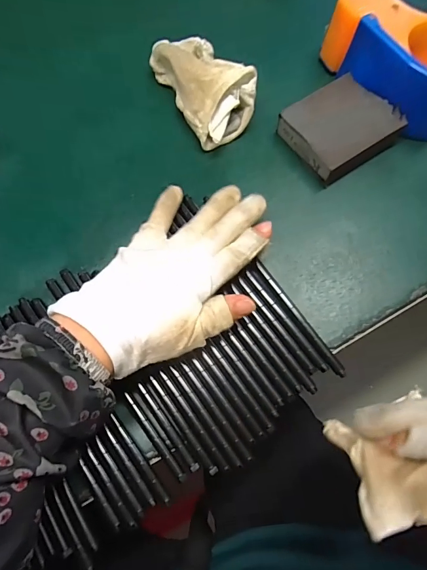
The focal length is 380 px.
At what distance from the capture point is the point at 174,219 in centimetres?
30.7

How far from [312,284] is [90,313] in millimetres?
168

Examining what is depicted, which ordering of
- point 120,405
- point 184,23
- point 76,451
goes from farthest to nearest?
point 184,23
point 120,405
point 76,451

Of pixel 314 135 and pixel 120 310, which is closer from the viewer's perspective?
pixel 120 310

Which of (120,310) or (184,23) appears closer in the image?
(120,310)

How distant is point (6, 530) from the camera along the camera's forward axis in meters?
0.178

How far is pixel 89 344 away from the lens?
0.216m

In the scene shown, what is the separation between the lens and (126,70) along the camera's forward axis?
36.0cm

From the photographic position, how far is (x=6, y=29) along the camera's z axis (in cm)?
40.5

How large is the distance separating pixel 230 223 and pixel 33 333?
153 mm

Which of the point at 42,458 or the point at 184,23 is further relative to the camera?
the point at 184,23

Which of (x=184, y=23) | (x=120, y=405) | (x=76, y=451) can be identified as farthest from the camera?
(x=184, y=23)

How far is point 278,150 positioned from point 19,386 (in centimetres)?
27.1

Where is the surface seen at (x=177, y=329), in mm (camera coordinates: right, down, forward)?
(-23, 28, 238)

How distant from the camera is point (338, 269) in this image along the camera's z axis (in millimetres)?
304

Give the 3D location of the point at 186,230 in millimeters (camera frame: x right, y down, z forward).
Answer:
(-20, -41, 289)

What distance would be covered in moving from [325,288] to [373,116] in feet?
0.501

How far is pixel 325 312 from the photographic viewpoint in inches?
11.46

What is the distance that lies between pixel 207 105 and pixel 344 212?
14.4 cm

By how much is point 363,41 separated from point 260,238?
0.189 m

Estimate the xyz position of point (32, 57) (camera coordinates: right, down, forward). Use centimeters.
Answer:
(-17.3, -21.8, 36.5)

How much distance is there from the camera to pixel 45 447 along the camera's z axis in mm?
196

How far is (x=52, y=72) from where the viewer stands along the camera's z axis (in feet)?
1.156
